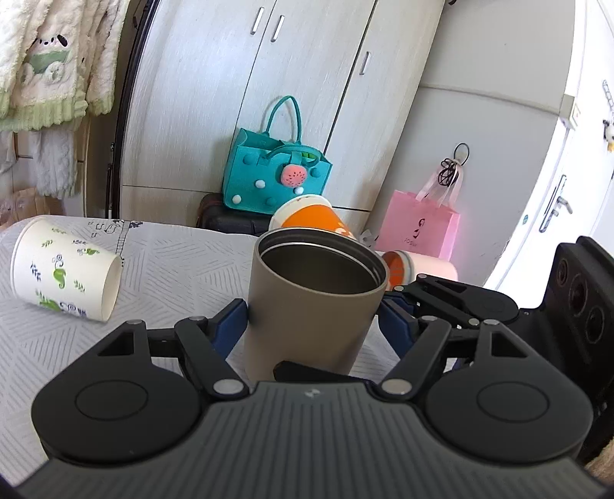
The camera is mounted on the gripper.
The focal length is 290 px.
What's the depth of pixel 280,35 in this frame? Answer in millimetres. Number only.
743
distance pixel 75,323 and pixel 280,35
Answer in millimetres. Number only.
924
closer to camera: pixel 75,323 or pixel 410,28?
pixel 75,323
how far pixel 410,28 from pixel 375,206
Answer in millimetres. Number only.
830
what is distance of pixel 484,57 to the camera
Answer in millimetres. Number only.
777
am i right that pixel 375,206 is further from camera than pixel 502,108
Answer yes or no.
Yes.
Using depth, how far is pixel 484,57 from pixel 502,108? Answer in millimetres. Number only.
254
